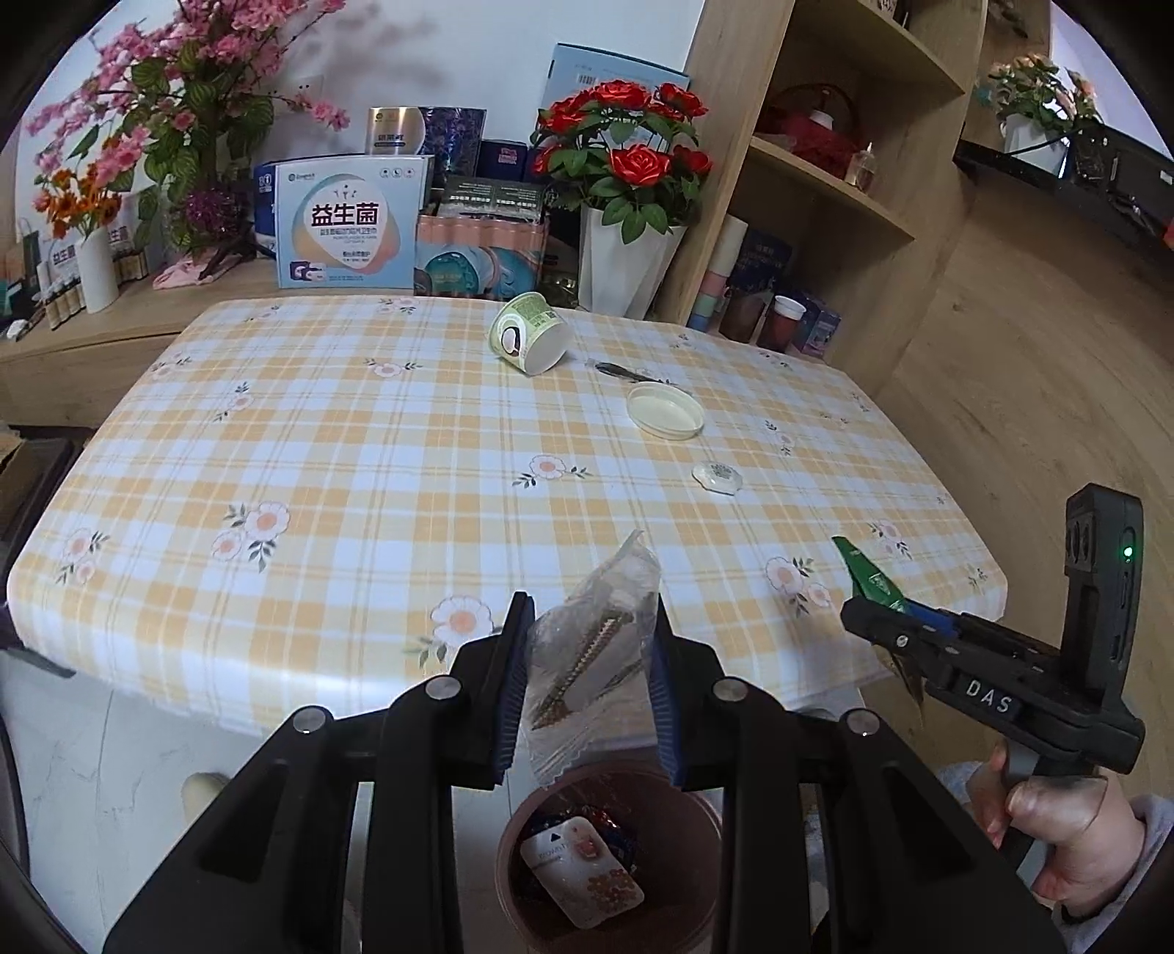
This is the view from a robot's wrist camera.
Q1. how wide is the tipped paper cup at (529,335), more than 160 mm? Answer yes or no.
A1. no

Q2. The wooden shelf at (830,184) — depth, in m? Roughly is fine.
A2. approximately 0.53 m

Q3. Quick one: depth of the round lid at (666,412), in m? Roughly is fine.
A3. approximately 0.50 m

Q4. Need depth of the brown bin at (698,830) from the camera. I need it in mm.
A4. approximately 413 mm

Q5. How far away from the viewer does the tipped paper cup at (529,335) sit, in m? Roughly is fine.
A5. approximately 0.44 m

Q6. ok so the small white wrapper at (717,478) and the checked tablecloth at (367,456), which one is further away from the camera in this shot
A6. the small white wrapper

